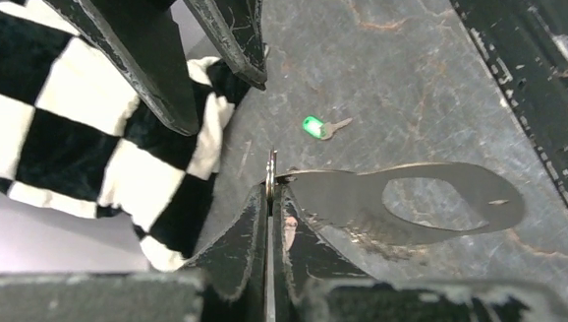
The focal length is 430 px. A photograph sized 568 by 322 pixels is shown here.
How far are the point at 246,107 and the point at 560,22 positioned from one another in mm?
484

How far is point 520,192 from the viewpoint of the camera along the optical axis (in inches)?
15.68

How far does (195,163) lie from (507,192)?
46.0cm

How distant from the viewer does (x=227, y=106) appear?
741 millimetres

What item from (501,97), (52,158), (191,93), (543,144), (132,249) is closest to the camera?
(191,93)

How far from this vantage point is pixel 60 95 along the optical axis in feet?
2.17

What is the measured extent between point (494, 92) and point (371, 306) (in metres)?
0.47

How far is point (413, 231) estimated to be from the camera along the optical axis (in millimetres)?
467

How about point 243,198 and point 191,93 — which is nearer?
point 191,93

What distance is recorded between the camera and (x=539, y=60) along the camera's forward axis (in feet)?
1.36

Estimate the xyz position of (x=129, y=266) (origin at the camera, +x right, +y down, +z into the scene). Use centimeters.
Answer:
(-31.2, 21.1, 85.8)

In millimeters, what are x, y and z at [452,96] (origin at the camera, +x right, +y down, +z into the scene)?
(187, -73, 472)

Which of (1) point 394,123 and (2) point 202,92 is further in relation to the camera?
(2) point 202,92

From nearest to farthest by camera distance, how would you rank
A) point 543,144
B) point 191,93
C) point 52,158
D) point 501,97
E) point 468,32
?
point 191,93
point 543,144
point 501,97
point 468,32
point 52,158

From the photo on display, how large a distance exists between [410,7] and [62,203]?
645 millimetres

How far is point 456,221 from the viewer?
1.425ft

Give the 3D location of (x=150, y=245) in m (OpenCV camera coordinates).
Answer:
(-0.232, 0.146, 0.740)

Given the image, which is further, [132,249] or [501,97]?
[132,249]

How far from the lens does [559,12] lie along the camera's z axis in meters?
0.41

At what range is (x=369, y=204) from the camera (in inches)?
19.97

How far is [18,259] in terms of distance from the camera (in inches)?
28.47

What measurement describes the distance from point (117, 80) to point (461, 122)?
534 mm

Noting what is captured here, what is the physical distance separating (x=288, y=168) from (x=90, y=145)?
323 mm
